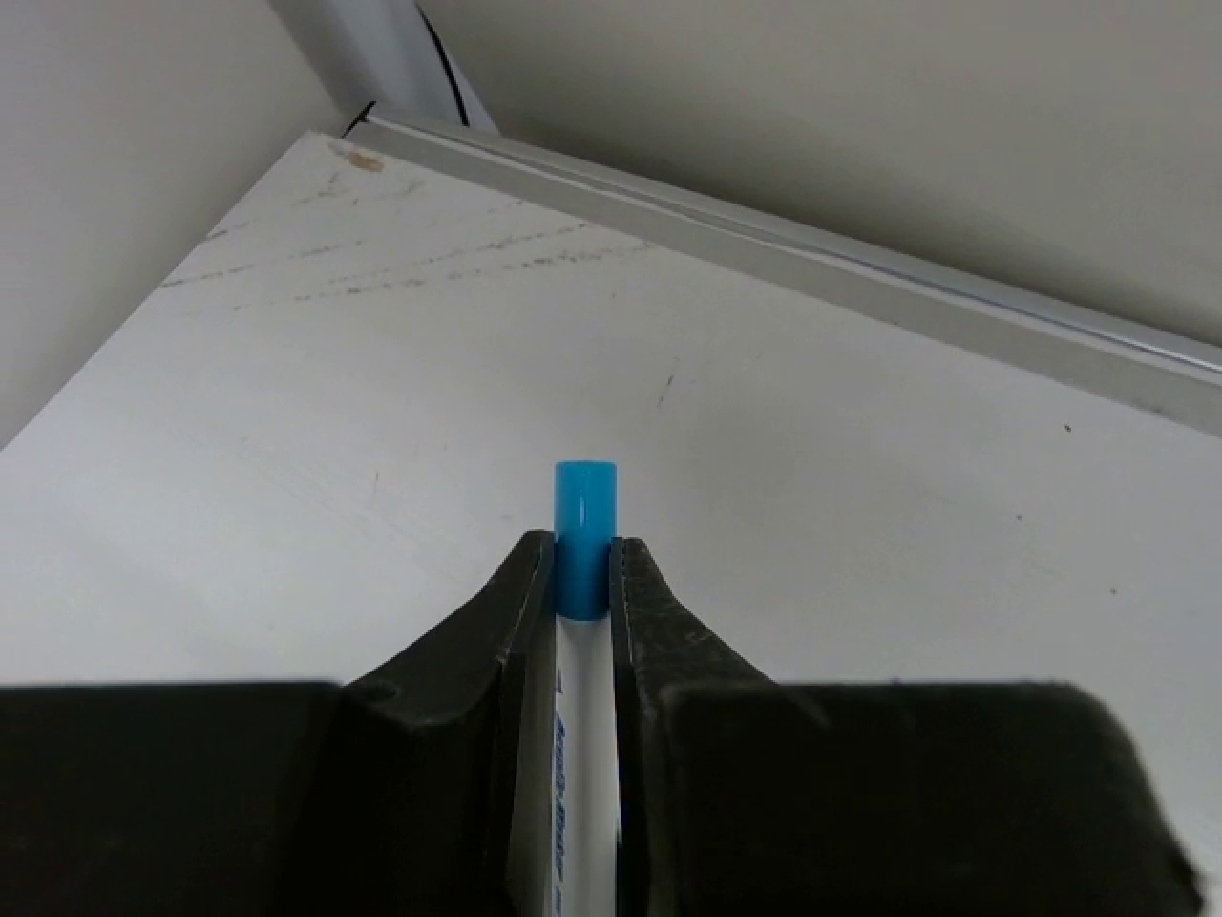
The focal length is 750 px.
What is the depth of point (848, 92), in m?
0.297
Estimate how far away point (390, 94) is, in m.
0.502
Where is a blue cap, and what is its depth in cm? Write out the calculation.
Position in the image: (583, 482)
Edges: (585, 463), (585, 619)
Span in pixels = 619 - 463 = 156 px
Actual span ≈ 3.1 cm
Distance from the camera = focal length · actual span / span in pixels = 750 · 3.1 / 156 = 14.9 cm
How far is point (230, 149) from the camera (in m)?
0.432
